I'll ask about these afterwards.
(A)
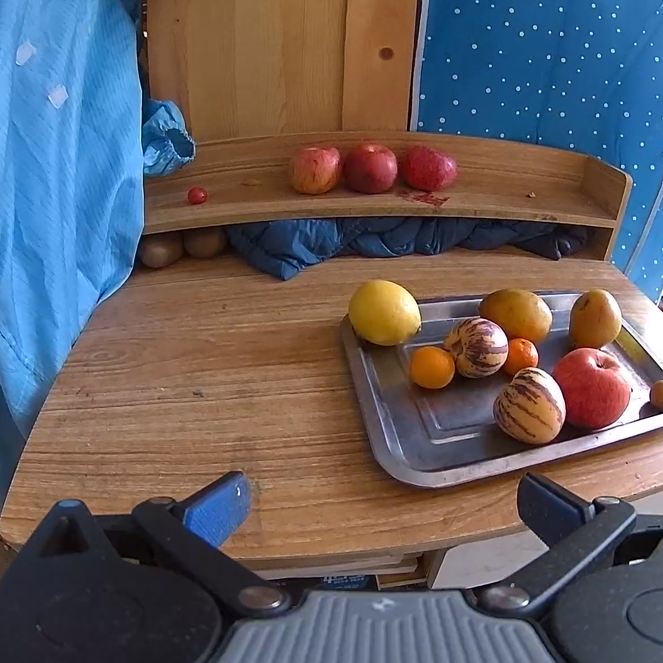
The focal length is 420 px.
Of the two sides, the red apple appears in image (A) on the right.
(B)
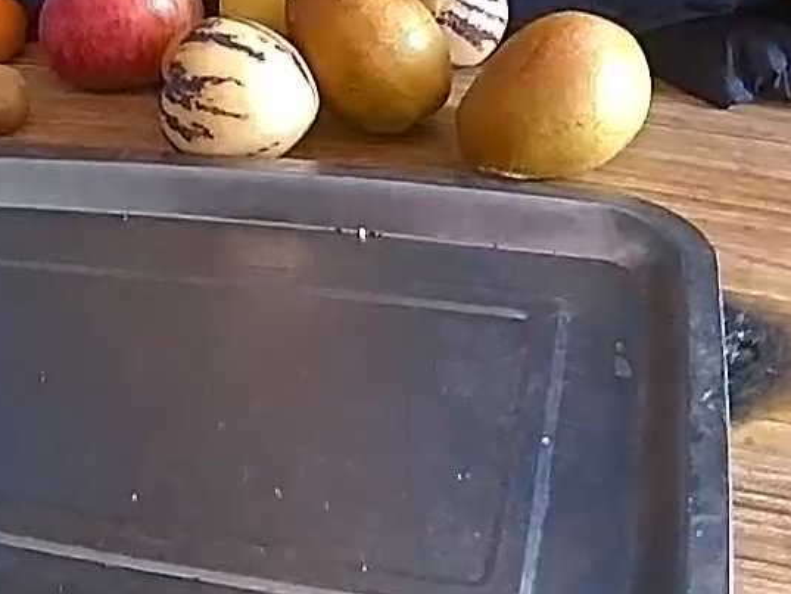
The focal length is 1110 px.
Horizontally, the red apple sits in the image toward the left.
